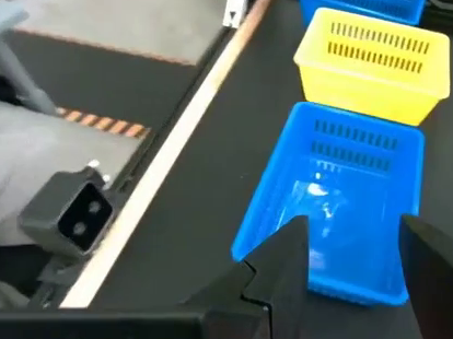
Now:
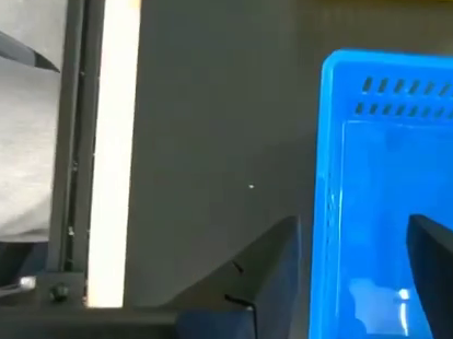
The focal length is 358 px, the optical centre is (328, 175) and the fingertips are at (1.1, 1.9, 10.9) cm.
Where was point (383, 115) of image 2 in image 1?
[327, 155]
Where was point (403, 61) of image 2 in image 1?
[336, 111]
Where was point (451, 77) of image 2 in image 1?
[360, 125]
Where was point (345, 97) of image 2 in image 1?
[303, 134]
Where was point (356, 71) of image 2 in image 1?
[312, 114]
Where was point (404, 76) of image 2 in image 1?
[335, 120]
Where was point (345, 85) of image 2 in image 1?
[304, 123]
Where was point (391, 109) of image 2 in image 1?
[330, 150]
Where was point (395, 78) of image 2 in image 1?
[330, 121]
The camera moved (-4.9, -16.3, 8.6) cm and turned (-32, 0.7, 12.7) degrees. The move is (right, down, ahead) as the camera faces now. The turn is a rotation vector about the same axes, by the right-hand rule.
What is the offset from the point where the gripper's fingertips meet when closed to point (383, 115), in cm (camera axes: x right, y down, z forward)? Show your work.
Same point in image 1: (327, 155)
Lens distortion: small
With the camera's turn undone = (327, 155) rotated by (32, -0.7, -12.7) degrees = (291, -74)
Parallax in y = -74 - 115 = -189 px
Pixels from centre = -74 - 175 = -249 px
Depth = (focal length * move down - pixels from centre * move ahead) / parallax = (358 * (-16.3) - (-249) * 8.6) / (-189) = (-5835.4 - (-2141.4)) / (-189) = -3694 / (-189) = 19.5 cm
Right of the camera = (x - centre x) * depth / focal length = (383 - 328) * 19.5 / 358 = 3.0 cm
Down from the camera = (y - centre y) * depth / focal length = (115 - 175) * 19.5 / 358 = -3.3 cm
Offset = (right, down, depth) - fingertips = (3.0, -3.3, 19.5) - (1.1, 1.9, 10.9) = (1.9, -5.2, 8.6) cm
If I closed now, would that point be between the fingertips? no
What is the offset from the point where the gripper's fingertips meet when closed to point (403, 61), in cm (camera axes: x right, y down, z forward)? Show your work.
Same point in image 1: (336, 111)
Lens distortion: small
With the camera's turn undone = (336, 111) rotated by (32, -0.7, -12.7) degrees = (287, -146)
Parallax in y = -146 - 61 = -207 px
Pixels from centre = -146 - 175 = -321 px
Depth = (focal length * move down - pixels from centre * move ahead) / parallax = (358 * (-16.3) - (-321) * 8.6) / (-207) = (-5835.4 - (-2760.6)) / (-207) = -3074.8 / (-207) = 14.9 cm
Right of the camera = (x - centre x) * depth / focal length = (403 - 328) * 14.9 / 358 = 3.1 cm
Down from the camera = (y - centre y) * depth / focal length = (61 - 175) * 14.9 / 358 = -4.7 cm
Offset = (right, down, depth) - fingertips = (3.1, -4.7, 14.9) - (1.1, 1.9, 10.9) = (2.0, -6.6, 4.0) cm
If I closed now, would that point be between the fingertips? no
